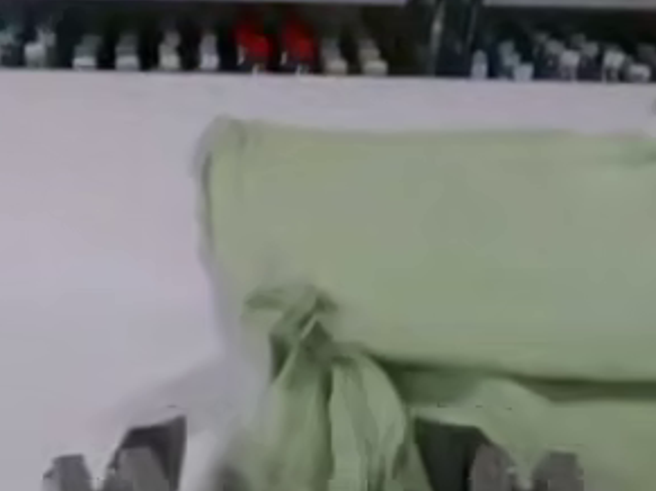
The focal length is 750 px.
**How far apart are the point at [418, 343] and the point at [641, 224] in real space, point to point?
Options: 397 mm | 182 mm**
182 mm

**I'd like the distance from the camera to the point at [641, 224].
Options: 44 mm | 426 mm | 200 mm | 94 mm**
426 mm

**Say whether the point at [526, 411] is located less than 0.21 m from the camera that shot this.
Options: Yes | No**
No

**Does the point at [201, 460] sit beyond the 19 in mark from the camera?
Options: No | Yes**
No

